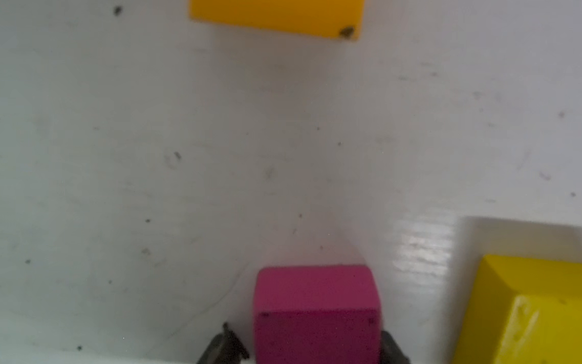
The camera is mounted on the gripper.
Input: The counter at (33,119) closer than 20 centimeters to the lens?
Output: yep
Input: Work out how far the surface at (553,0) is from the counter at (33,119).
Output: 11.3 centimeters
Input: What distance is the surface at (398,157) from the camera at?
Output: 7.9 centimeters
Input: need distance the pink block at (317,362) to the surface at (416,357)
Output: 3.7 centimeters
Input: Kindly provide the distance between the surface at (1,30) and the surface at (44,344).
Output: 7.9 centimeters
